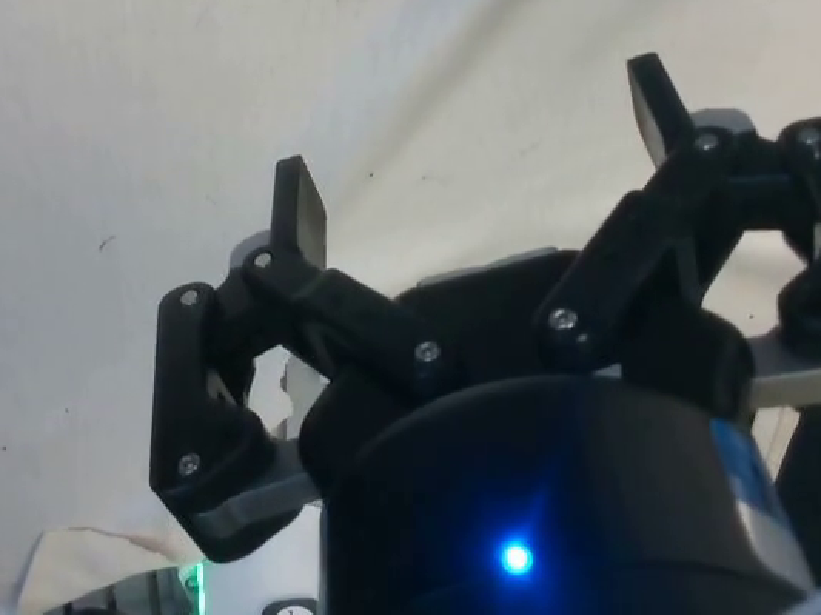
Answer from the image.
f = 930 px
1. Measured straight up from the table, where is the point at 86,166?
0.0cm.
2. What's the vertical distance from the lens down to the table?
54.6cm.
